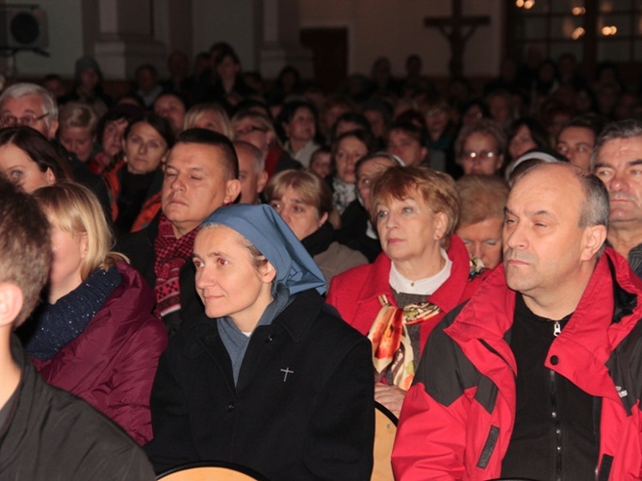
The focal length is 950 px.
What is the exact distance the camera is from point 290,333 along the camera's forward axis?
2.95 m

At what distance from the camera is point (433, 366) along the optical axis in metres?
2.90

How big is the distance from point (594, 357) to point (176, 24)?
12.2m

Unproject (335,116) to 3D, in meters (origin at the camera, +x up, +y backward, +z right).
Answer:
(1.21, -9.31, 0.14)

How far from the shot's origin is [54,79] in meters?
9.88

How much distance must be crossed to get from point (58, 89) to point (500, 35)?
470 inches

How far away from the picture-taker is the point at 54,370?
3.15 metres

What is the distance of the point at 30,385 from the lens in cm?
180

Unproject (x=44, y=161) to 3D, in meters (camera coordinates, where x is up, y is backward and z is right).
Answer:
(0.36, -4.29, -1.24)

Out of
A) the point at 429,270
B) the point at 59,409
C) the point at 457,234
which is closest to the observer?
the point at 59,409

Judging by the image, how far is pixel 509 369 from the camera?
2807mm

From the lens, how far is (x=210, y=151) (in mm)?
4431

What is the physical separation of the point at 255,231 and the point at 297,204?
1.89 meters

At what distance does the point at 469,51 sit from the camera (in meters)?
19.6

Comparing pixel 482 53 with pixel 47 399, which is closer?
pixel 47 399

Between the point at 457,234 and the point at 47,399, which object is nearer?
the point at 47,399

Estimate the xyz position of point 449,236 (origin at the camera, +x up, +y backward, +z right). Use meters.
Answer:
(0.02, -4.05, 0.55)

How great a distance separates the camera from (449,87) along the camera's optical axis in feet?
51.4

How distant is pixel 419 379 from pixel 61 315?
1187mm

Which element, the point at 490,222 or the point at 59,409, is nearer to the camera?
the point at 59,409

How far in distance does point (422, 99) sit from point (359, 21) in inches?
388

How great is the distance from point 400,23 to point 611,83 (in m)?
6.63

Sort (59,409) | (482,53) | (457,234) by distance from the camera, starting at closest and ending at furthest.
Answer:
(59,409) < (457,234) < (482,53)
